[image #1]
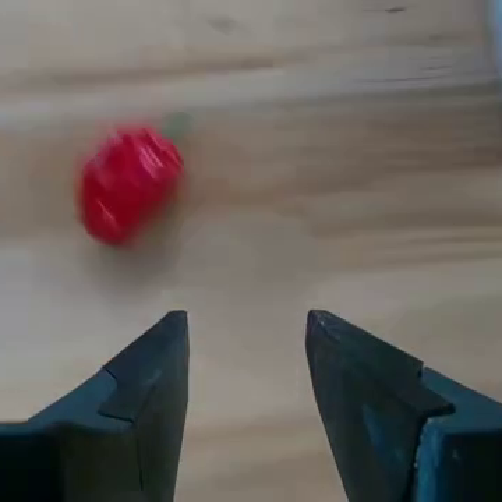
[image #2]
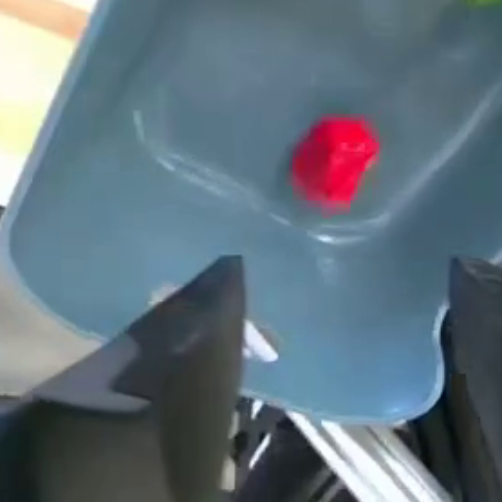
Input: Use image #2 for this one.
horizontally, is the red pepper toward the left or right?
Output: right
